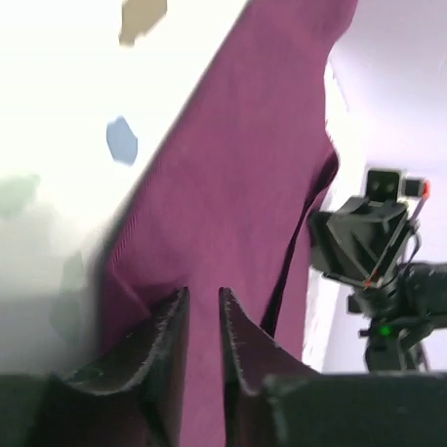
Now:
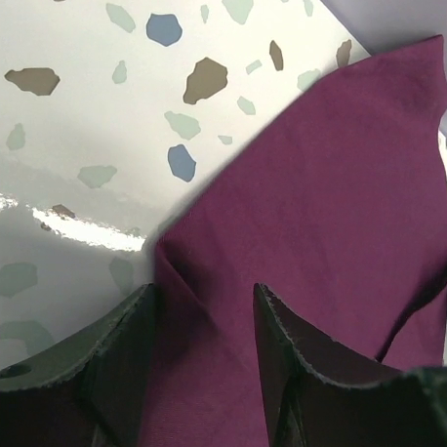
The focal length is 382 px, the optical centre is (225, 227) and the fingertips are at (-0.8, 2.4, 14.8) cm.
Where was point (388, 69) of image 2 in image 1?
out of view
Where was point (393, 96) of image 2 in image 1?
[308, 21]
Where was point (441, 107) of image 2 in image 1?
[340, 32]
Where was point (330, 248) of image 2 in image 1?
[254, 200]
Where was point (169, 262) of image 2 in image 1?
[118, 278]
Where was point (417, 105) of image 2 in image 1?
[324, 31]
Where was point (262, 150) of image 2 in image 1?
[205, 104]
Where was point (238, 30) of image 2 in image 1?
out of view
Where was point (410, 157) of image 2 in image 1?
[308, 87]
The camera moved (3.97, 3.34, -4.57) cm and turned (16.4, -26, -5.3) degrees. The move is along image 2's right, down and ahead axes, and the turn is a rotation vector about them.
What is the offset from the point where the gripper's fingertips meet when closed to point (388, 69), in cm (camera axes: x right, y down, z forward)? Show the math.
Match in image 1: out of view, so can't triangulate
Estimated depth ≈ 21.2 cm
Right of the camera ≈ 9.2 cm
Down from the camera ≈ -8.9 cm
Offset = (right, down, depth) - fingertips = (9.2, -8.9, 21.2) - (-0.8, 2.4, 14.8) = (10.0, -11.3, 6.4) cm
Would the fingertips close on that exact spot? no
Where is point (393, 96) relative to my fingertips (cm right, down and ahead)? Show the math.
Match in image 1: (308, 21)
Lens distortion: small
Without the rotation = (308, 21) rotated by (-16.4, 26, 5.3) degrees = (520, 135)
Parallax in x = 520 - 393 = 127 px
Pixels from centre = 520 - 225 = 295 px
Depth = (focal length · move right - pixels from centre · move ahead) / parallax = (382 · 3.97 - 295 · (-4.57)) / 127 = (1516.54 - (-1348.15)) / 127 = 2864.69 / 127 = 22.6 cm
Right of the camera ≈ 10.0 cm
Down from the camera ≈ -7.9 cm
Offset = (right, down, depth) - fingertips = (10.0, -7.9, 22.6) - (-0.8, 2.4, 14.8) = (10.8, -10.3, 7.8) cm
Would the fingertips close on that exact spot? no
